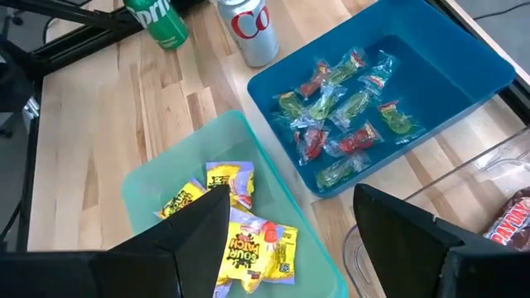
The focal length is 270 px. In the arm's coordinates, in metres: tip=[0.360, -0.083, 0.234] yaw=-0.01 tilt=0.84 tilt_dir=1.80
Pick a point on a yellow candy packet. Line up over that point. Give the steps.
Yellow candy packet: at (192, 191)
Spot straight below the gripper: (330, 249)
Offset right in the picture ≈ -0.179 m
Offset up in the picture ≈ 0.075 m
Picture right, in the arm's axes = (cos(yaw), sin(yaw)) = (cos(-0.01), sin(-0.01)) = (1.000, -0.010)
Picture up, in the arm's axes = (-sin(yaw), cos(yaw)) = (0.010, 1.000)
Move = offset right × picture right + offset up × picture up = -0.179 × (1.000, -0.010) + 0.075 × (0.010, 1.000) = (-0.178, 0.077) m
Target = tip + move = (0.360, -0.083) + (-0.178, 0.077) = (0.182, -0.006) m
Length of the move = √((-0.178)² + 0.077²) = 0.194 m
Lined up before moving (within 0.02 m)? 0.194 ≥ 0.02, so no
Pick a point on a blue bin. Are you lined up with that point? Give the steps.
Blue bin: at (451, 74)
Spot straight below the gripper: (330, 249)
Offset right in the picture ≈ 0.180 m
Offset up in the picture ≈ 0.214 m
Picture right, in the arm's axes = (cos(yaw), sin(yaw)) = (cos(-0.01), sin(-0.01)) = (1.000, -0.010)
Picture up, in the arm's axes = (-sin(yaw), cos(yaw)) = (0.010, 1.000)
Move = offset right × picture right + offset up × picture up = 0.180 × (1.000, -0.010) + 0.214 × (0.010, 1.000) = (0.182, 0.212) m
Target = tip + move = (0.360, -0.083) + (0.182, 0.212) = (0.542, 0.129) m
Length of the move = √(0.182² + 0.212²) = 0.279 m
Lined up (within 0.02 m)? 0.279 ≥ 0.02, so no
